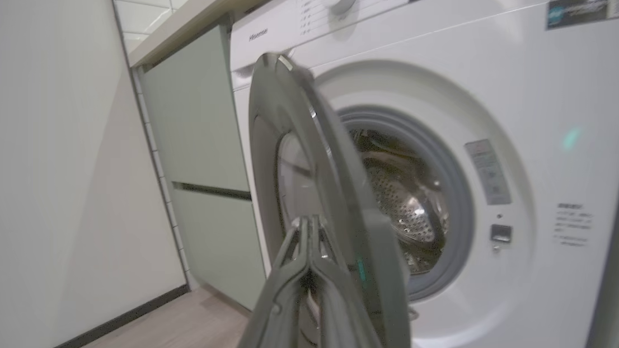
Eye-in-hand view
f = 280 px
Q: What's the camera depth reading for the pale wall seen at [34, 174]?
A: 33.7 inches
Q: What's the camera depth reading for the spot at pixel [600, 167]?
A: 10.2 inches
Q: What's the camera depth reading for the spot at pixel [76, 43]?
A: 37.3 inches
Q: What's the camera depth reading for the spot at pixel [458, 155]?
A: 14.4 inches
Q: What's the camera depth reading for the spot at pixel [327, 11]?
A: 17.9 inches
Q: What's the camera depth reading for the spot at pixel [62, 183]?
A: 35.8 inches
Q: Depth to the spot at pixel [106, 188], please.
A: 39.4 inches
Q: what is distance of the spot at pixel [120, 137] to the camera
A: 41.0 inches
